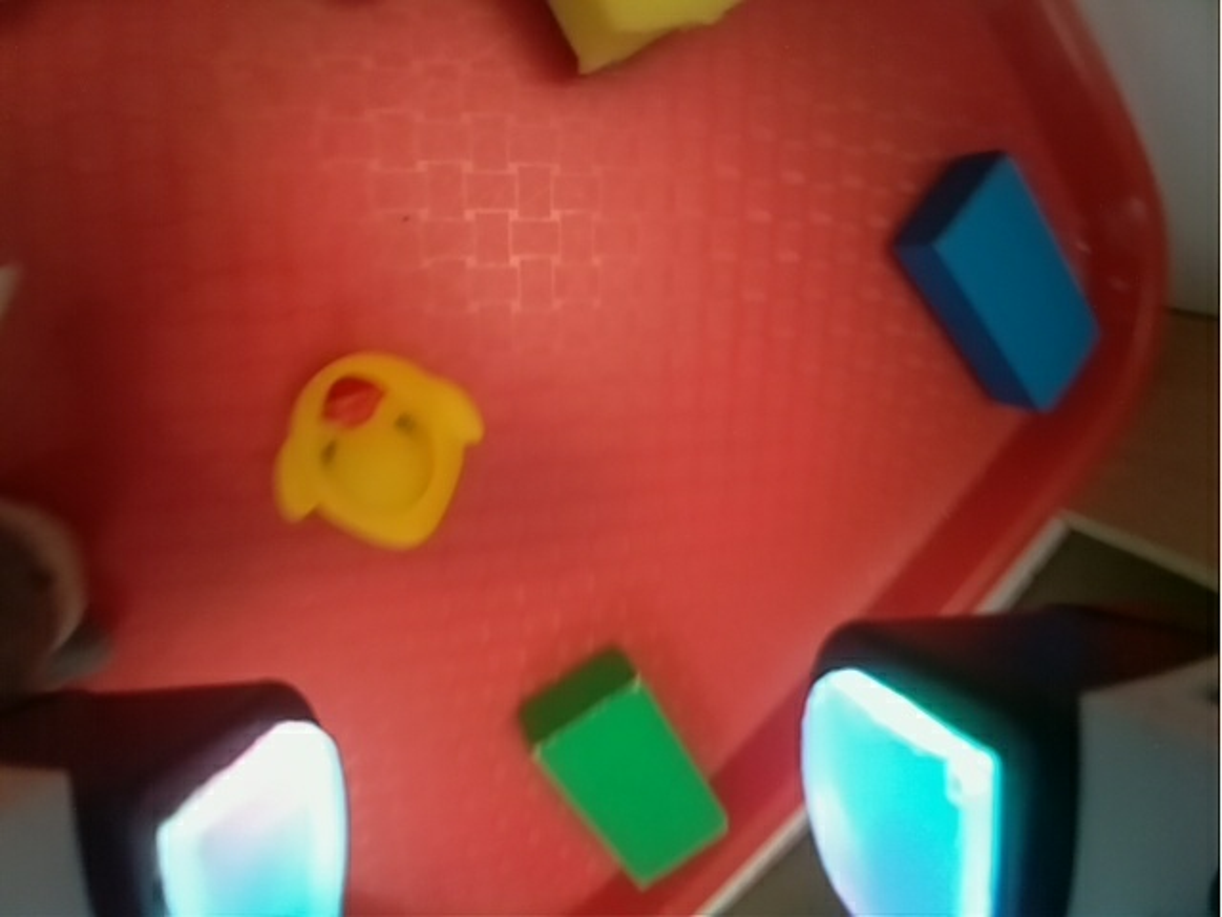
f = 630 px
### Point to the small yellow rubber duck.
(377, 453)

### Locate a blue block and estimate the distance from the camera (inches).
(997, 281), 5.5 inches

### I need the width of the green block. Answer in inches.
1.2

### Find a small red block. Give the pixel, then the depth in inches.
Not in frame

